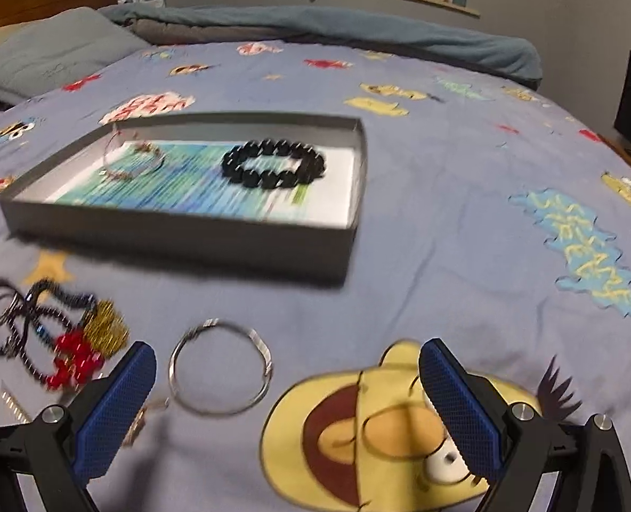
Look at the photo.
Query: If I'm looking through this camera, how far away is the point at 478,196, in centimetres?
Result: 26.1
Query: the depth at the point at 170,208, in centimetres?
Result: 22.7
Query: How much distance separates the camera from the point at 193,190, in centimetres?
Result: 24.8
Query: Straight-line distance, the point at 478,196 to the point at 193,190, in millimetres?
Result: 242
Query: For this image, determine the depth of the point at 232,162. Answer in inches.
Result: 10.5
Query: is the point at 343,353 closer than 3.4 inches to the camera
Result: No
